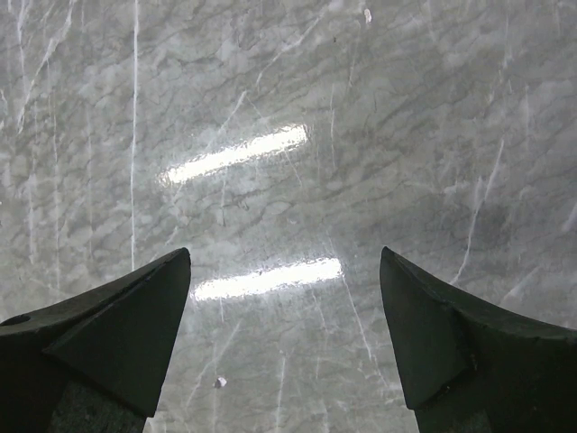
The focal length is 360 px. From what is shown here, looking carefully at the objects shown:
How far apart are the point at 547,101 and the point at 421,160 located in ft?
0.218

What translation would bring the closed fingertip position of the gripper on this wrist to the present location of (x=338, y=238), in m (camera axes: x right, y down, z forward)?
(0.032, -0.004, 0.072)

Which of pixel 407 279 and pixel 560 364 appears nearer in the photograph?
pixel 560 364

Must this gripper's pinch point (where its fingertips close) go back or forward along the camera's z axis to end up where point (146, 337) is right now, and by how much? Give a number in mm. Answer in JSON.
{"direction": "back", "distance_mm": 42}

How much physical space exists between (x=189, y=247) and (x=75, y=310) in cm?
17.3

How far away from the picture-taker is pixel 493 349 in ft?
0.203

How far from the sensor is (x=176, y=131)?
9.52 inches

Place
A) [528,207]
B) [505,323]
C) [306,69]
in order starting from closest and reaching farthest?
[505,323]
[528,207]
[306,69]

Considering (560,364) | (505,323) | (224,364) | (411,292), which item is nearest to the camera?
(560,364)

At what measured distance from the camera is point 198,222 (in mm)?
248

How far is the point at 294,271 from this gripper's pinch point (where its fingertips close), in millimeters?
86

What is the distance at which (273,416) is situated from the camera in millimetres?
257

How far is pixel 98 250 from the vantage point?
279mm

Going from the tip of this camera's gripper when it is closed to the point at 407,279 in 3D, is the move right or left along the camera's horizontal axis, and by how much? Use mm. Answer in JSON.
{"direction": "right", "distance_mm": 40}

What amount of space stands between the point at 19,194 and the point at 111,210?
9.6cm

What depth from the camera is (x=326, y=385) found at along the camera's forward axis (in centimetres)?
24.0

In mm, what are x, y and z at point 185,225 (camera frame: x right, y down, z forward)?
(-79, 8, 252)

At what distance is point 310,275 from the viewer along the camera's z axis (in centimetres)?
23.1

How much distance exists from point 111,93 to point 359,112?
0.178 m

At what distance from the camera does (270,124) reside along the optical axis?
0.222 meters

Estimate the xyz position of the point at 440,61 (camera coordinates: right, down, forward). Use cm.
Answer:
(7.8, -8.2, 18.9)

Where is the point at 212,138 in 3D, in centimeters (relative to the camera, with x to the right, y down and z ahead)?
(-5.5, -5.1, 23.5)

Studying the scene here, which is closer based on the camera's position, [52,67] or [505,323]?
[505,323]

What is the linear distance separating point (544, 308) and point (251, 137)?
0.646 feet

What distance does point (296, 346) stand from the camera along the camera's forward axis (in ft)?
0.794

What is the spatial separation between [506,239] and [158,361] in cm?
18.2

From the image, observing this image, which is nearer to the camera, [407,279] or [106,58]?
[407,279]
